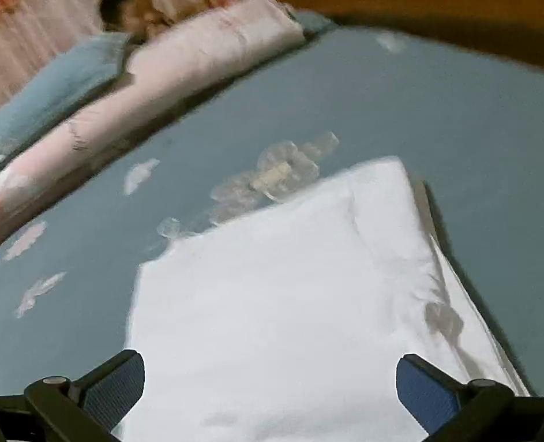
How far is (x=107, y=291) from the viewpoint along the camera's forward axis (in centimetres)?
45.3

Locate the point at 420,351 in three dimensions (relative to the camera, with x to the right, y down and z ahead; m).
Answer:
(0.065, 0.055, 0.171)

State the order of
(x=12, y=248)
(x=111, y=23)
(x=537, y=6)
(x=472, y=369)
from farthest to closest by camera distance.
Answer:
(x=111, y=23), (x=12, y=248), (x=537, y=6), (x=472, y=369)

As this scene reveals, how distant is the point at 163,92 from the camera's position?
950 mm

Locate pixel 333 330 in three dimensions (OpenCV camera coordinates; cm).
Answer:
(3.1, 5.5, 21.1)

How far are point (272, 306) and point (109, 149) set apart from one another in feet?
2.889

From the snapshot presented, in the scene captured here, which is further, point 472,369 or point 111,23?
point 111,23

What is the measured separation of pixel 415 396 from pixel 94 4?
2.695m

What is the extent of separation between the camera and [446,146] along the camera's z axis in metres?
0.342

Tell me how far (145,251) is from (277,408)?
32.9 cm

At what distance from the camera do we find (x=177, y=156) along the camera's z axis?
0.728 m

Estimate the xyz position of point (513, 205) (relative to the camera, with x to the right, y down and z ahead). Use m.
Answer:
(0.158, -0.013, 0.249)

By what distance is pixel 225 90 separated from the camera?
971 millimetres

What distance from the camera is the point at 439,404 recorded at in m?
0.095

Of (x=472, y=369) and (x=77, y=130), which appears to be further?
(x=77, y=130)

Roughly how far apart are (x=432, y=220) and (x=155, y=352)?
21.6 centimetres

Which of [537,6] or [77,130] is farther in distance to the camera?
[77,130]

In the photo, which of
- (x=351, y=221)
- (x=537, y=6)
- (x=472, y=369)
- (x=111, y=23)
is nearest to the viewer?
(x=472, y=369)

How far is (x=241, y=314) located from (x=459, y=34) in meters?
0.460

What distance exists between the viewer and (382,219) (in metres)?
0.253

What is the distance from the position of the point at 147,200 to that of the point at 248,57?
0.495 meters

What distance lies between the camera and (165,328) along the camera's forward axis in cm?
30.1

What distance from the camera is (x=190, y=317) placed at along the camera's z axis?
294mm
